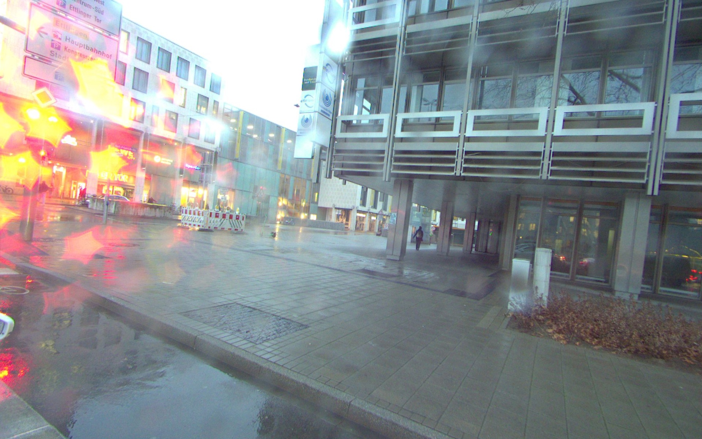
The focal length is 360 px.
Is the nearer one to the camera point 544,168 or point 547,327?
point 547,327

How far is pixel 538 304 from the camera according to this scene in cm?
634

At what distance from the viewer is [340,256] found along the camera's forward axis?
13.8 meters

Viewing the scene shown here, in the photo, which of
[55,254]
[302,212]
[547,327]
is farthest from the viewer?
[302,212]

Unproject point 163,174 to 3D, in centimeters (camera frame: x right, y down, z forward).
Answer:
(-2644, -743, 5052)

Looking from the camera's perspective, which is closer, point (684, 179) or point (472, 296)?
point (472, 296)

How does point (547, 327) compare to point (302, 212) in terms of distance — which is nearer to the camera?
point (547, 327)

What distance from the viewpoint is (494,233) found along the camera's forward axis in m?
34.0

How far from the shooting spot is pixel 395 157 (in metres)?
13.1

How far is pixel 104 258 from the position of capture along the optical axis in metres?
8.23

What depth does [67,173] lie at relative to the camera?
4819 centimetres

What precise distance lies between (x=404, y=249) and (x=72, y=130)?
44981 millimetres

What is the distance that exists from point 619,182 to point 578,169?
1008mm

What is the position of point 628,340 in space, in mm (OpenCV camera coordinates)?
(4023, 1551, 5259)

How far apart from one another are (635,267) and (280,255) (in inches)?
423

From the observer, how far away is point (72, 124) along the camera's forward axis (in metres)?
41.1

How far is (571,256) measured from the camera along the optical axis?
45.2 feet

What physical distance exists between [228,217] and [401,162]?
11271 millimetres

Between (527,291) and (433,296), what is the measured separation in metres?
1.87

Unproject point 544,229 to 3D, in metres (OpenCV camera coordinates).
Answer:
(7.57, 0.03, 14.22)

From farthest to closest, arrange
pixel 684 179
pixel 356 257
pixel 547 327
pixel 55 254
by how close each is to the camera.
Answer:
pixel 356 257 → pixel 684 179 → pixel 55 254 → pixel 547 327

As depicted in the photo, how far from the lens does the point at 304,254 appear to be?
12.9 m

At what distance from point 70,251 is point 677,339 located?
1193 cm
